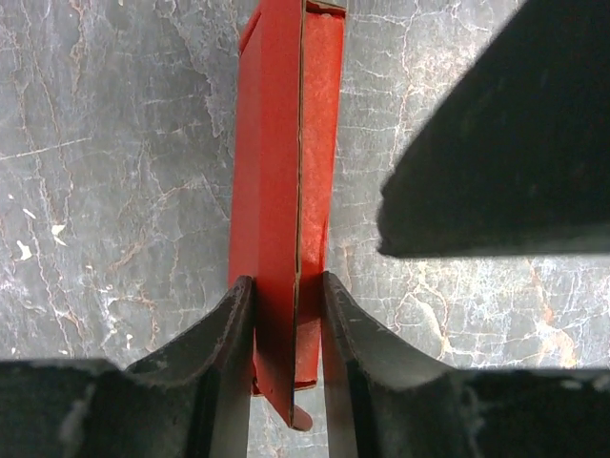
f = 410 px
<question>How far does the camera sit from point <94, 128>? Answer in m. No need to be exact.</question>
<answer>Approx. 0.21m.</answer>
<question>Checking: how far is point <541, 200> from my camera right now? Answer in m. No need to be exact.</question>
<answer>Approx. 0.05m.</answer>
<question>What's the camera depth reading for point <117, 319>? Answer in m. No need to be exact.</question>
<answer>Approx. 0.23m.</answer>
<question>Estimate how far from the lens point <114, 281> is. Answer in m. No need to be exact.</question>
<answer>Approx. 0.23m.</answer>
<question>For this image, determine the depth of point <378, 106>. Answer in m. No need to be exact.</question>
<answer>Approx. 0.20m.</answer>
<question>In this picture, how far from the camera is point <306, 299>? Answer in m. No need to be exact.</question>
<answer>Approx. 0.13m.</answer>
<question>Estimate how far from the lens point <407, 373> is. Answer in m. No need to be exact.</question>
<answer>Approx. 0.07m.</answer>
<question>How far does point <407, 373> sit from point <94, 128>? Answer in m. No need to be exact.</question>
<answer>Approx. 0.20m.</answer>
